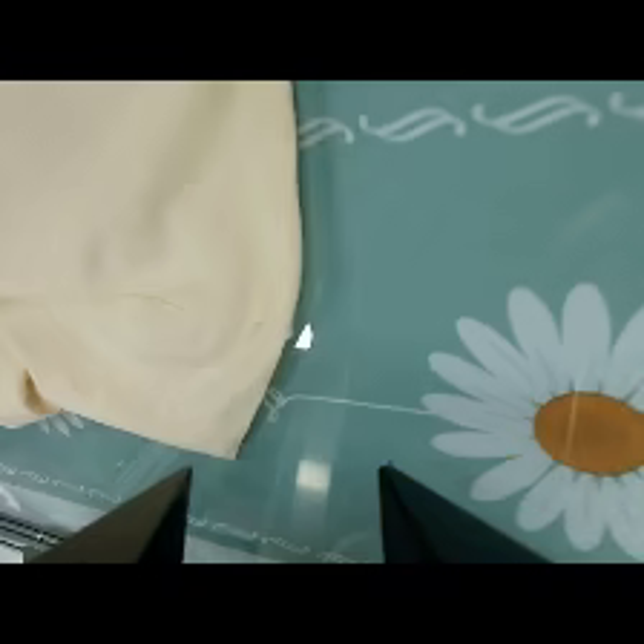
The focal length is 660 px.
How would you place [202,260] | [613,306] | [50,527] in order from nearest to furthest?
1. [613,306]
2. [202,260]
3. [50,527]

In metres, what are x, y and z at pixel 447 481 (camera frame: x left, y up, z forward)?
(-0.073, -0.053, 0.286)

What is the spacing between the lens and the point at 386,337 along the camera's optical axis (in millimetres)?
254

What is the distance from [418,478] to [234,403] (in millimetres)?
91

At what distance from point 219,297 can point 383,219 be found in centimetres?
7.9

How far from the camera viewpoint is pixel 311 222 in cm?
24.0

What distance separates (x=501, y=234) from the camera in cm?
21.0

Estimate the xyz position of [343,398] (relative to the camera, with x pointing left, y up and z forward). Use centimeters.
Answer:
(-2.8, -1.7, 28.4)

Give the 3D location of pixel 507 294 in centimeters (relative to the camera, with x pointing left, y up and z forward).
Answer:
(-7.6, 2.1, 22.1)

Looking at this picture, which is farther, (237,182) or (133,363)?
(133,363)

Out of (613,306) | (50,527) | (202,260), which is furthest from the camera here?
(50,527)

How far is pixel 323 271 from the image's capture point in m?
0.250

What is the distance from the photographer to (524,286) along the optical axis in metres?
0.216

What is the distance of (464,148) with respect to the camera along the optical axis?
201 millimetres

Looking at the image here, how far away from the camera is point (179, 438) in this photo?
34.6 cm

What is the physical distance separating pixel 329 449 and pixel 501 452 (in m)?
0.081

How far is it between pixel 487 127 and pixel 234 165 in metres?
0.089

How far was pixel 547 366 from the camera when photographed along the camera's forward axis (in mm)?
229

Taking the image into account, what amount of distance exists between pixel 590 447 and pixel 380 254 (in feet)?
0.342

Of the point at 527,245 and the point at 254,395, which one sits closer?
the point at 527,245

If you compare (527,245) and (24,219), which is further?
(24,219)

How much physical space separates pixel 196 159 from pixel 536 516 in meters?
0.198

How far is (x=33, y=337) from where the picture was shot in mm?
345
